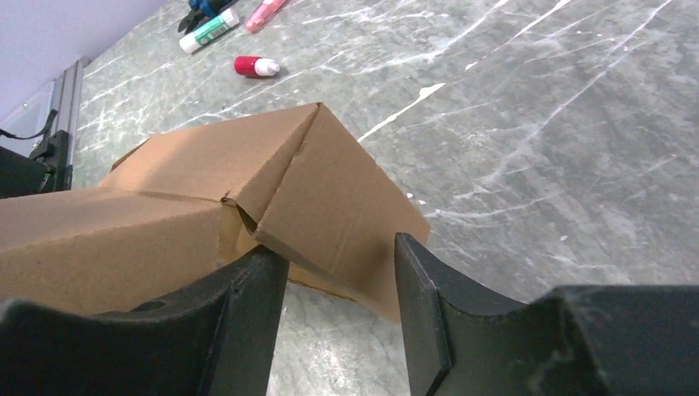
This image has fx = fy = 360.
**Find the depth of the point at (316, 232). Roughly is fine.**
~132 mm

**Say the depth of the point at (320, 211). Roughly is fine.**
~135 mm

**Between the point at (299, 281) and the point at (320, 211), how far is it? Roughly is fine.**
~129 mm

